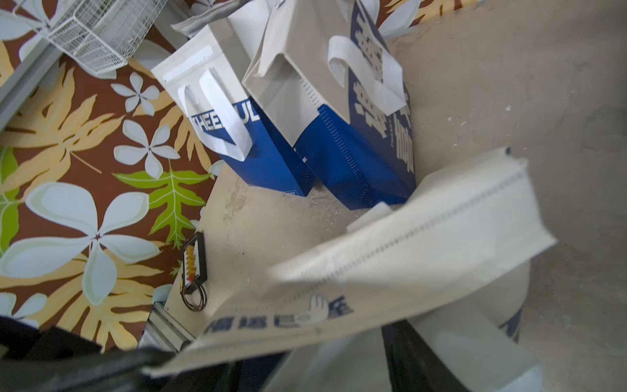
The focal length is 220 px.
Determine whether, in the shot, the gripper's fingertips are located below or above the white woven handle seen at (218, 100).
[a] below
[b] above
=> [a]
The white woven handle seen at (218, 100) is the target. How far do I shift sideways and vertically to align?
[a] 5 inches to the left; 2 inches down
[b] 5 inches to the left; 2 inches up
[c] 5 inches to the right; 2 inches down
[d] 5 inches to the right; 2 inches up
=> [b]
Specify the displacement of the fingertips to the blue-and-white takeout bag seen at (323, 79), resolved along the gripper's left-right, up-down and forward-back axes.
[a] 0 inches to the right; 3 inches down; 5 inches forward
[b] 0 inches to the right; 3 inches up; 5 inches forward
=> [b]
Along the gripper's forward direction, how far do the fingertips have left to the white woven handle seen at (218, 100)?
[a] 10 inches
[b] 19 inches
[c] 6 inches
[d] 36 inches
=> [a]
